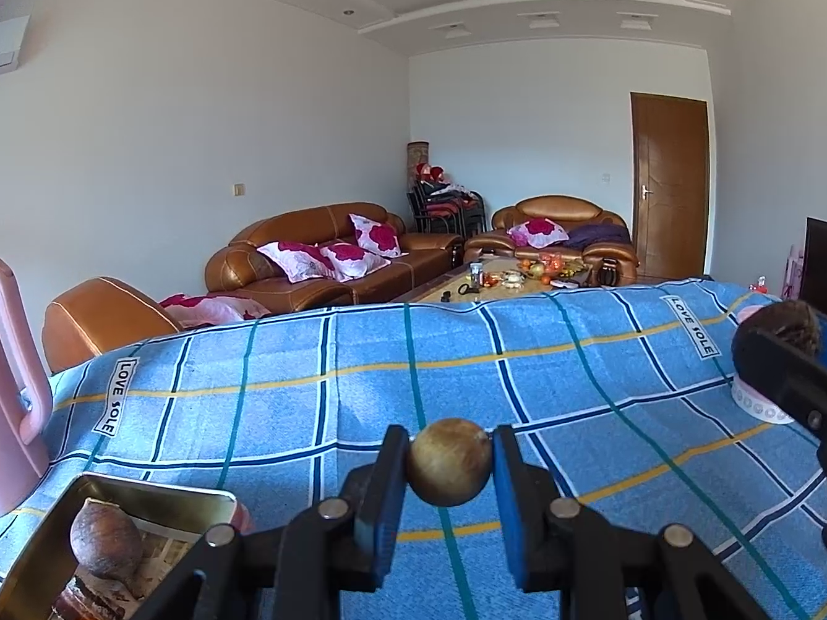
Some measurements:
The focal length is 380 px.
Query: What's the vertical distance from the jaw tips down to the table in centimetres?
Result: 9.2 centimetres.
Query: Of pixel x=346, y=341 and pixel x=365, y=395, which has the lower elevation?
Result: Pixel x=365, y=395.
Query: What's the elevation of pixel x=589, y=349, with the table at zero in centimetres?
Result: 1.9 centimetres.
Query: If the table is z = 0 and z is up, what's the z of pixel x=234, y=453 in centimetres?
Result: 0.0 centimetres.
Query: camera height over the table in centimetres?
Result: 18.0 centimetres.
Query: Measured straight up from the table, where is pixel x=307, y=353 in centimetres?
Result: 3.4 centimetres.
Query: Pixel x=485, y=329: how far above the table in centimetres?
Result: 3.7 centimetres.
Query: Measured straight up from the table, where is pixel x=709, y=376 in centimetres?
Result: 0.0 centimetres.
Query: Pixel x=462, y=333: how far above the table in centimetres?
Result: 3.6 centimetres.
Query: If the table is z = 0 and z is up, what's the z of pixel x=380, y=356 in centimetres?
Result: 2.9 centimetres.
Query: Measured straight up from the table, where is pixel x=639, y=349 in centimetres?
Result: 1.5 centimetres.
